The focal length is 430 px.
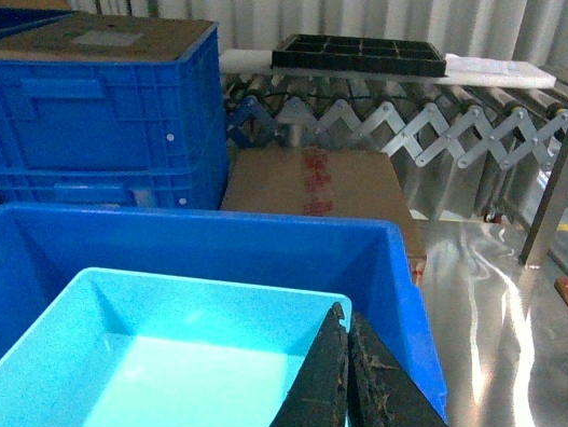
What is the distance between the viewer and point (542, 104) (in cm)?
109.5

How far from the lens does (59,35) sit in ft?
2.49

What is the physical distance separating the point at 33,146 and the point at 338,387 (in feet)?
2.29

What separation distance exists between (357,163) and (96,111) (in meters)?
0.59

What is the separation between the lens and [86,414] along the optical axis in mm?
456

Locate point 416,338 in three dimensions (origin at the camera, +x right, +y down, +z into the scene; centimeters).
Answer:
(10.6, 10.0, 34.0)

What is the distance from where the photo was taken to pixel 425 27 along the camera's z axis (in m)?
1.55

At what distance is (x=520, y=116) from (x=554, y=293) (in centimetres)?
43.6

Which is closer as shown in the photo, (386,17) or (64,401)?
(64,401)

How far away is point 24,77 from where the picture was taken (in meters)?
0.60

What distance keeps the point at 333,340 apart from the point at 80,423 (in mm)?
466

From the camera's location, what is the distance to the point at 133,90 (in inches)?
23.89

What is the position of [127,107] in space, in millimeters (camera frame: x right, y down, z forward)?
(-219, -149, 618)

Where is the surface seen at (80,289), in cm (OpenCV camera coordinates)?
(-23.2, 8.7, 49.9)

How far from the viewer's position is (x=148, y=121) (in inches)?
24.76

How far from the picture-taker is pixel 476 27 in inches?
59.44

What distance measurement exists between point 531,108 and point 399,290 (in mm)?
954

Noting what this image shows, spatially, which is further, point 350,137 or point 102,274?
point 350,137

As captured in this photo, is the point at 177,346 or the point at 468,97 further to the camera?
the point at 468,97

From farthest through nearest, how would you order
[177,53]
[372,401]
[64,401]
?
1. [177,53]
2. [64,401]
3. [372,401]

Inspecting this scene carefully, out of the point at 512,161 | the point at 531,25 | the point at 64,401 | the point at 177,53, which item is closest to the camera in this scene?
the point at 64,401

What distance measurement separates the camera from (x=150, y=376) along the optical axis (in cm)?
49.6

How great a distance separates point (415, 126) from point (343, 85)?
22.9cm
